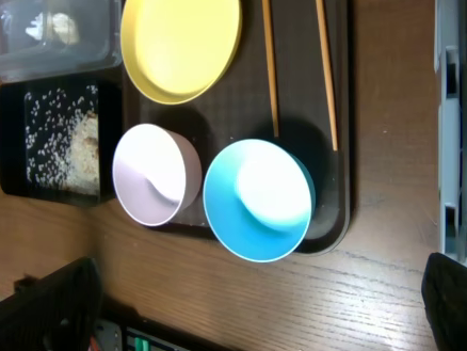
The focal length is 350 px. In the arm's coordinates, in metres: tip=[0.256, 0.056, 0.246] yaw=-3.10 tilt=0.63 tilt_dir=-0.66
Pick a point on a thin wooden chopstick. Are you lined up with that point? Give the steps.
Thin wooden chopstick: at (325, 62)
Where the gripper would land if it went straight down: (390, 187)
Error right in the image ≈ -0.060 m
Error up in the image ≈ 0.119 m
Image right, in the arm's axes = (cos(yaw), sin(yaw)) = (cos(-3.10), sin(-3.10)) = (-0.999, -0.042)
Image up, in the arm's axes = (-sin(yaw), cos(yaw)) = (0.042, -0.999)
Move = error right × image right + error up × image up = -0.060 × (-0.999, -0.042) + 0.119 × (0.042, -0.999) = (0.065, -0.116) m
Target = tip + move = (0.256, 0.056) + (0.065, -0.116) = (0.321, -0.060) m
Distance to move = √(0.065² + (-0.116)²) = 0.133 m
Lined up (within 0.02 m)? 0.133 ≥ 0.02, so no
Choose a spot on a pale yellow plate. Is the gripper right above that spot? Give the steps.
Pale yellow plate: at (180, 26)
Where the gripper would land if it went straight down: (390, 187)
Error right in the image ≈ -0.245 m
Error up in the image ≈ 0.183 m
Image right, in the arm's axes = (cos(yaw), sin(yaw)) = (cos(-3.10), sin(-3.10)) = (-0.999, -0.042)
Image up, in the arm's axes = (-sin(yaw), cos(yaw)) = (0.042, -0.999)
Move = error right × image right + error up × image up = -0.245 × (-0.999, -0.042) + 0.183 × (0.042, -0.999) = (0.252, -0.173) m
Target = tip + move = (0.256, 0.056) + (0.252, -0.173) = (0.508, -0.117) m
Distance to move = √(0.252² + (-0.173)²) = 0.306 m
Lined up (within 0.02 m)? 0.306 ≥ 0.02, so no
